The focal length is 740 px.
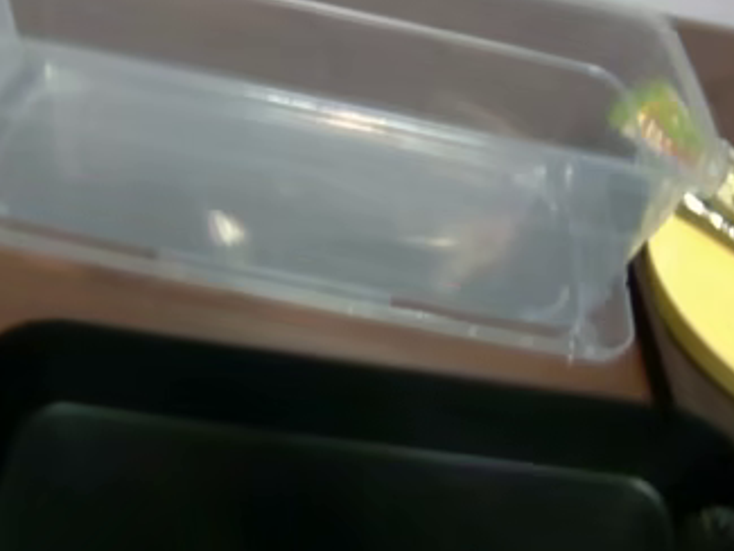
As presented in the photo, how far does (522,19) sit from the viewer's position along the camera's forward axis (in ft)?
1.171

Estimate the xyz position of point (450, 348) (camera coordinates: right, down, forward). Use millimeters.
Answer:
(35, 32, 319)

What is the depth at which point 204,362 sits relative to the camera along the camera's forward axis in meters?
0.256

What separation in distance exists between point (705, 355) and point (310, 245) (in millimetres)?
180

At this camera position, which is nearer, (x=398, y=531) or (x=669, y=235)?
(x=398, y=531)

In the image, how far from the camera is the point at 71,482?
9.61 inches

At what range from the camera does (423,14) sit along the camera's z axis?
0.359 m

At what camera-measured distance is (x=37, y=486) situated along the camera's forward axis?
0.789ft

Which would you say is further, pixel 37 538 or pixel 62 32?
pixel 62 32

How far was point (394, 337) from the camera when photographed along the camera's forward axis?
12.50 inches

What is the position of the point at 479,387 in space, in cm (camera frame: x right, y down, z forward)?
(4.0, 4.0, 26.4)

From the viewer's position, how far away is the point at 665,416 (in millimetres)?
273

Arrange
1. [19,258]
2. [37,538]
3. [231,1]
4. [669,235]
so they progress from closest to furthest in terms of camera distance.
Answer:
1. [37,538]
2. [19,258]
3. [231,1]
4. [669,235]

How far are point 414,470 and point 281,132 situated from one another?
13.3cm

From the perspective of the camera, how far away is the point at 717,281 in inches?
14.85

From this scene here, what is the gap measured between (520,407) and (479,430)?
1.8 cm

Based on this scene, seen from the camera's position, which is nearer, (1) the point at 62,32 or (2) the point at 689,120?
(2) the point at 689,120

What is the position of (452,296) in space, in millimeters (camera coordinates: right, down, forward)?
(37, 9, 322)

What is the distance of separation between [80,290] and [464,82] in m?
0.214

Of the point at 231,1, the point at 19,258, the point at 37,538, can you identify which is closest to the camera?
the point at 37,538

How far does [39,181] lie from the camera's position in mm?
291

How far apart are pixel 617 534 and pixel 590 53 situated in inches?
8.64

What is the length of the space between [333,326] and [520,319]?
0.279ft
